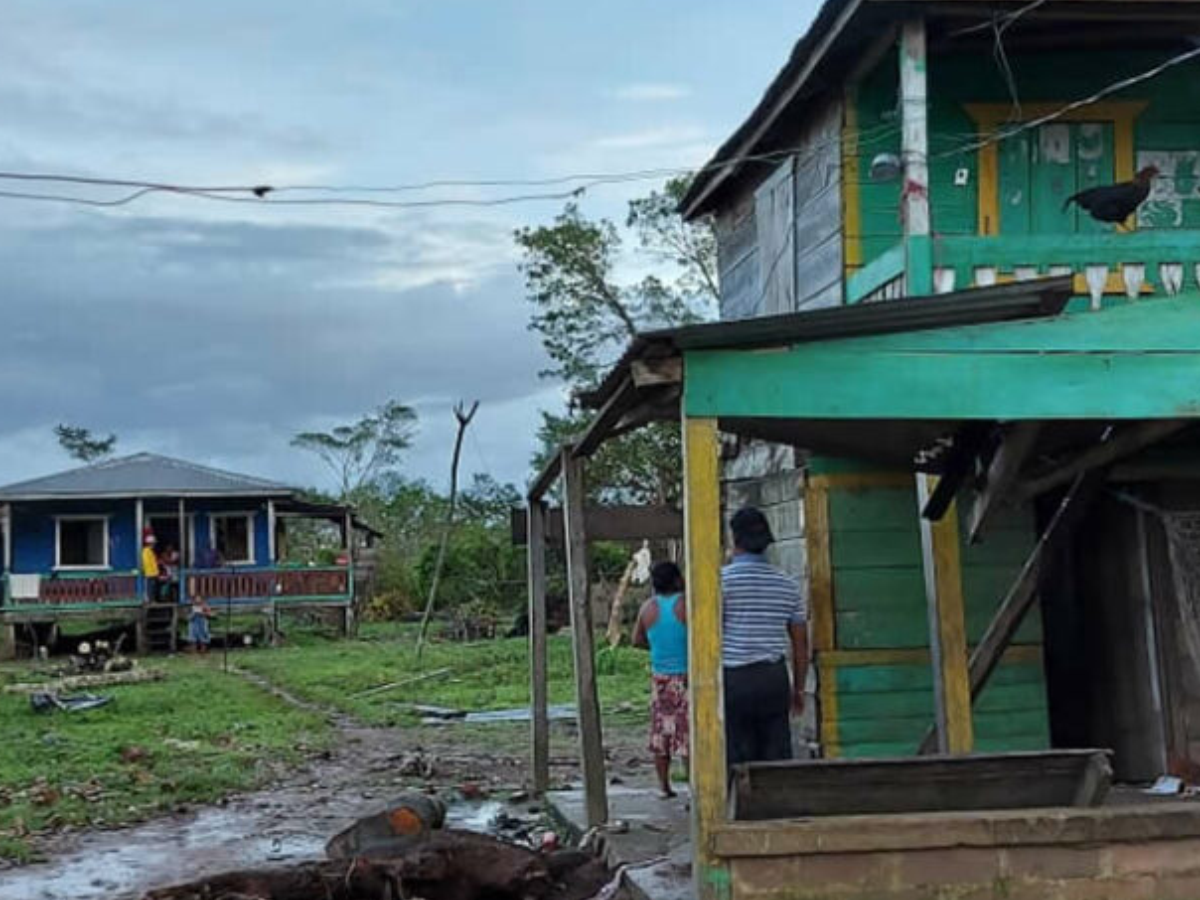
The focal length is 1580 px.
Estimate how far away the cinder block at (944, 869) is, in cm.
576.2
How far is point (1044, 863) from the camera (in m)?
5.805
